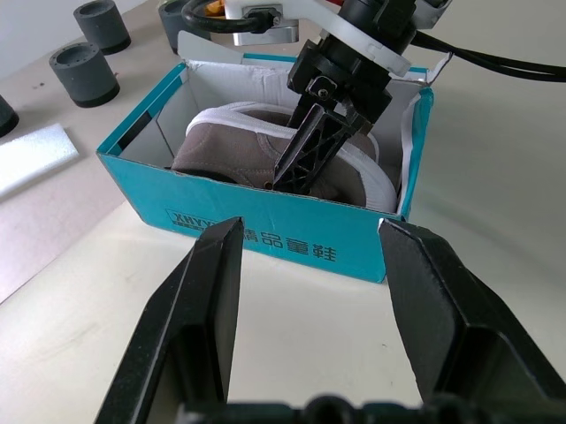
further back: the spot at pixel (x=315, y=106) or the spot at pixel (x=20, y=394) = The spot at pixel (x=20, y=394).
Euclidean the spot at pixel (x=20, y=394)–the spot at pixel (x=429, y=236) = 29.2 cm.
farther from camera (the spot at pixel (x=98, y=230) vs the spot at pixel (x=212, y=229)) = The spot at pixel (x=98, y=230).
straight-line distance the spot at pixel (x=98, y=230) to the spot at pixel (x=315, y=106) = 23.9 cm.
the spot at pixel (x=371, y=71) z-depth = 18.4 cm.
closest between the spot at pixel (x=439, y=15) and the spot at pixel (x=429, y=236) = The spot at pixel (x=429, y=236).
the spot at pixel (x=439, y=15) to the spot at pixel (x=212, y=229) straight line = 17.4 cm.
